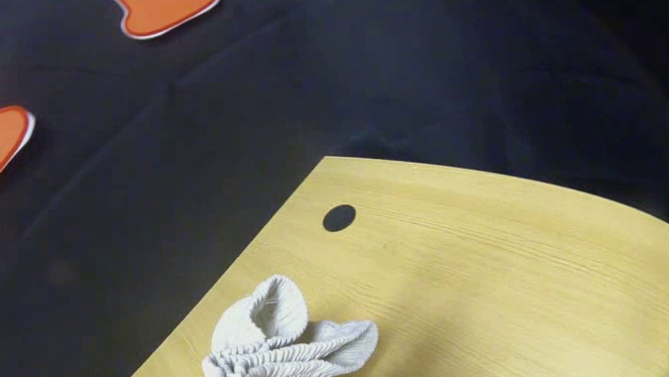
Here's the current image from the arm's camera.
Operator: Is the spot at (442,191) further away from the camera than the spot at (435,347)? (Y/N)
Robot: Y
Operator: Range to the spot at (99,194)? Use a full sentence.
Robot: The spot at (99,194) lies at roughly 30.2 centimetres from the camera.
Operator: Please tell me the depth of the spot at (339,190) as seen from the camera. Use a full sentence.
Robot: In this image, the depth of the spot at (339,190) is roughly 54.0 centimetres.
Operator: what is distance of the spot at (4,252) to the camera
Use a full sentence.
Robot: In this image, the depth of the spot at (4,252) is roughly 20.2 centimetres.
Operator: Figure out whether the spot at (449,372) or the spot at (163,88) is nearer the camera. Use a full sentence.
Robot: Of the spot at (163,88) and the spot at (449,372), the one in front from the camera's view is the spot at (449,372).
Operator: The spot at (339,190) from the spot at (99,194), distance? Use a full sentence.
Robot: The real-world distance between the spot at (339,190) and the spot at (99,194) is approximately 36.9 centimetres.
